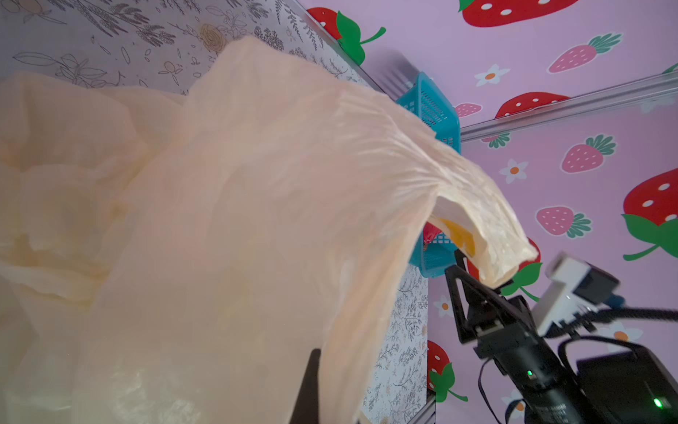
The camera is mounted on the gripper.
point (527, 192) depth beyond point (522, 45) (millimeters): 181
point (516, 141) depth beyond point (109, 14) (millimeters): 499
point (307, 46) depth beyond point (330, 412) (millimeters): 328
camera depth of point (299, 26) (millimeters): 378
